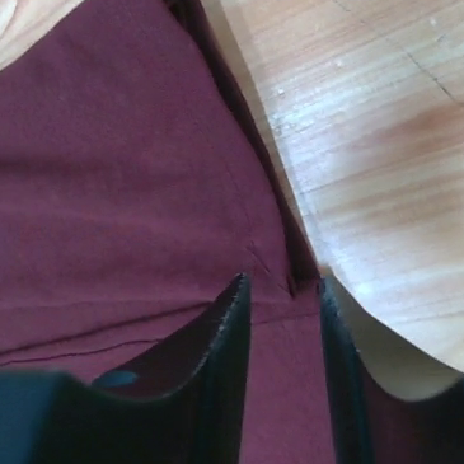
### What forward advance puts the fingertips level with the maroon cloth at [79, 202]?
0.056 m

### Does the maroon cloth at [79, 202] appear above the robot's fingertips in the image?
yes

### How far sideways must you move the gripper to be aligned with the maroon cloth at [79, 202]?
left: 0.085 m

